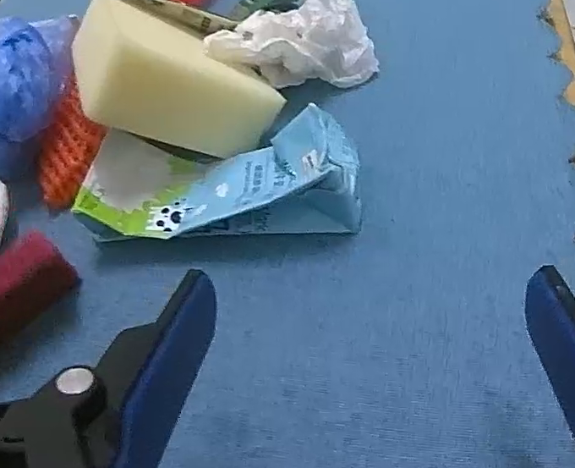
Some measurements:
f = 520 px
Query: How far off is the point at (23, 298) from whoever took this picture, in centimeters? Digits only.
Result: 19.8
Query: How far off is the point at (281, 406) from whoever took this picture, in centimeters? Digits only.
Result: 16.5
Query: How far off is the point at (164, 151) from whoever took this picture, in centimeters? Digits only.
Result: 23.5
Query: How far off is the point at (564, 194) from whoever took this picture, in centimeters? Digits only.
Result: 17.7
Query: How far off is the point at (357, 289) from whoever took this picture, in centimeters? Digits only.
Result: 18.4
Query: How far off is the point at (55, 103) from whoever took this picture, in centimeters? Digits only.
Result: 24.6
